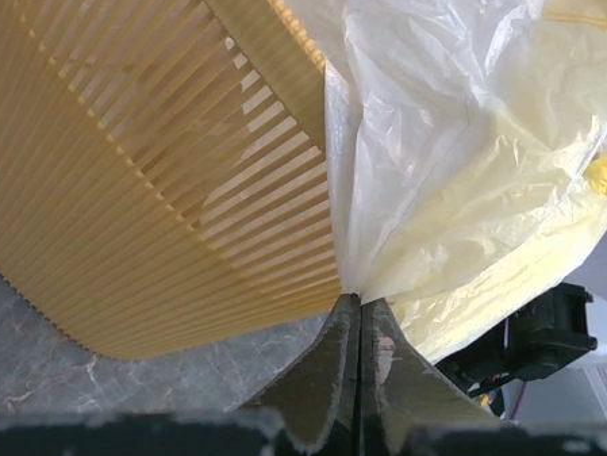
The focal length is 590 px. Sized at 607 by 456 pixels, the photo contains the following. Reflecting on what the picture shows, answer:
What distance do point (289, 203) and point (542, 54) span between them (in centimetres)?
9.7

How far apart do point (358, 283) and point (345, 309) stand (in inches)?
0.42

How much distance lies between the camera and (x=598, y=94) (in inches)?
5.66

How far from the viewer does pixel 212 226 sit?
0.226m

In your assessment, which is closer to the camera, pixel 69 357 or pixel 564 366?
pixel 69 357

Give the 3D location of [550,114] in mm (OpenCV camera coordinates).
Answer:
(62, -29, 141)

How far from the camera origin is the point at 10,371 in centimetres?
35.7

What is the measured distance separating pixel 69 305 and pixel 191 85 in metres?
0.208

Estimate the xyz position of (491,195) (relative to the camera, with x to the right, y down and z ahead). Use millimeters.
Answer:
(46, -8, 138)

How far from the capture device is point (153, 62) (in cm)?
18.5

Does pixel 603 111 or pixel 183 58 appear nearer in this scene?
pixel 603 111

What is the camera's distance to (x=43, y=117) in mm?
238

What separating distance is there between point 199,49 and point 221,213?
0.065 m

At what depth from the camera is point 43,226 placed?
11.71 inches

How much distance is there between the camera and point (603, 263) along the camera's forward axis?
787 millimetres

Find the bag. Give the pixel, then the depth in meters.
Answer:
[464, 71], 0.143 meters

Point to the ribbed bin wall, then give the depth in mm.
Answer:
(138, 179), 226 mm

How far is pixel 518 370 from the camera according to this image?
1.721ft

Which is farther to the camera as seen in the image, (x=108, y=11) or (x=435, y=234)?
(x=108, y=11)
